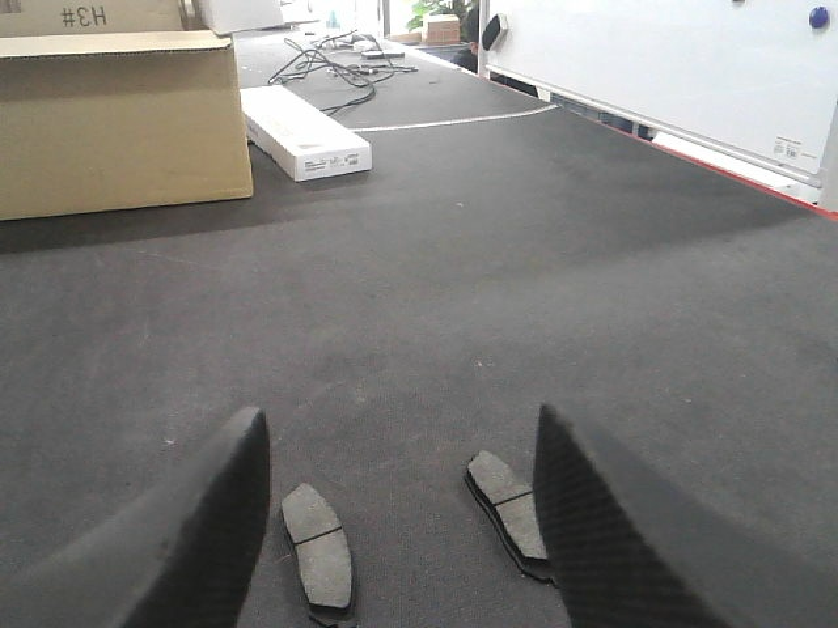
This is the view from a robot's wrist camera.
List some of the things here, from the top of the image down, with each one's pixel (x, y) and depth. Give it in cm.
- whiteboard eraser: [496, 28], 184.6 cm
- black cable: [307, 60], 221.4 cm
- whiteboard: [750, 80], 107.1 cm
- brown cardboard box: [89, 123], 91.6 cm
- long white box: [307, 143], 114.7 cm

